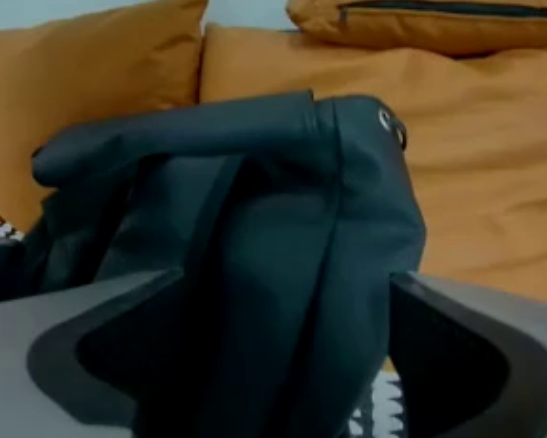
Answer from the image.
point (544,103) z-depth ... 6.4 inches.
closer one (point (194,46), point (473,129)) ... Point (473,129).
Euclidean distance point (259,88) to point (473,129) ... 7.7 inches.
measured depth of point (259,88) ... 9.9 inches.
point (50,133) distance to camera ... 11.4 inches.
estimated 3D distance, point (103,29) to point (194,46) ... 4.1 inches.
distance point (544,103) to point (50,133) ... 20.0 inches.
depth at point (466,264) ... 8.0 inches.
